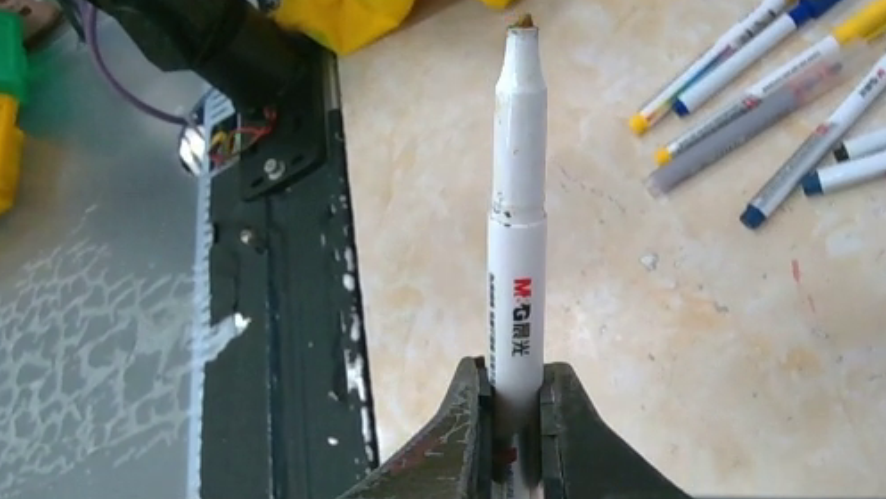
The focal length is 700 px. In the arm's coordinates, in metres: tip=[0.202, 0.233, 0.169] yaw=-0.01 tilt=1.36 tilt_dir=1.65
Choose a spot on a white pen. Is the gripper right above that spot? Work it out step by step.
White pen: pixel (517, 220)
Going straight down, the gripper lands at: (697, 493)
Offset right in the picture ≈ 0.018 m, after correcting for the viewing angle (in raw pixels, the point is left of the landing spot)
Offset up in the picture ≈ 0.008 m
Picture right, in the arm's axes = (cos(yaw), sin(yaw)) = (cos(-0.01), sin(-0.01)) = (1.000, -0.010)
Picture up, in the arm's axes = (-sin(yaw), cos(yaw)) = (0.010, 1.000)
Move = offset right × picture right + offset up × picture up = 0.018 × (1.000, -0.010) + 0.008 × (0.010, 1.000) = (0.018, 0.008) m
Goal = tip + move = (0.202, 0.233) + (0.018, 0.008) = (0.220, 0.241) m
Length of the move = √(0.018² + 0.008²) = 0.01970 m
Lined up (within 0.02 m)? 0.01970 < 0.02, so yes
